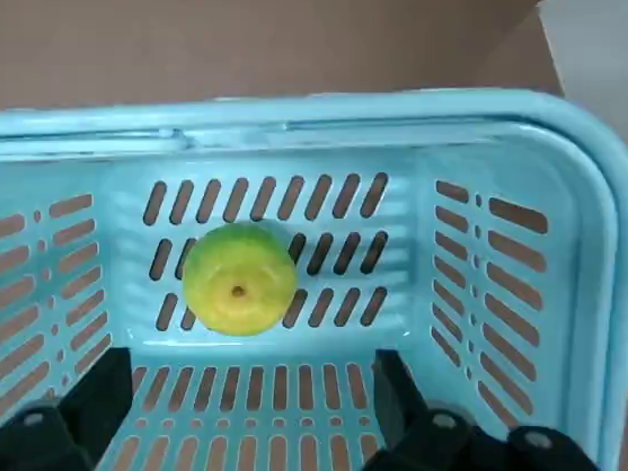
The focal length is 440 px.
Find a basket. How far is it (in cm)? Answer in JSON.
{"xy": [366, 108], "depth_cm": 15.7}
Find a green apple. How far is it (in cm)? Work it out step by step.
Location: (240, 281)
Edge pixels: (182, 279), (295, 279)
Apparent span = 295 - 182 = 113 px
Actual span: about 7.9 cm
Depth = focal length * actual span / apparent span = 440 * 7.9 / 113 = 30.8 cm
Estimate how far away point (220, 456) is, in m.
0.27
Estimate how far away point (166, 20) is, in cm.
32.1
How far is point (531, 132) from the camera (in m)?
0.16
